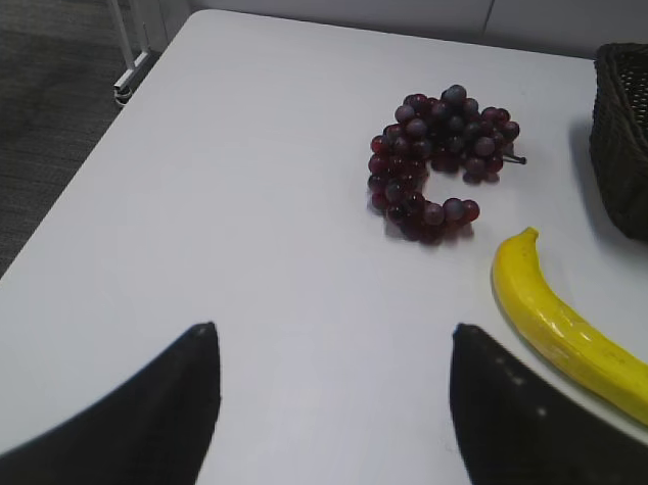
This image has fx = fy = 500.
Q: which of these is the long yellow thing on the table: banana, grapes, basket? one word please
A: banana
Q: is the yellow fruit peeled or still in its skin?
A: it's still in its skin, unpeeled.
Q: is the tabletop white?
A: yes, it's white
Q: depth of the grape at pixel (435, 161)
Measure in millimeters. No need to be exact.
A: 510 mm
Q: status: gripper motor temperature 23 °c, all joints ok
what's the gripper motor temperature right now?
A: the gripper motor is at 23 °c.
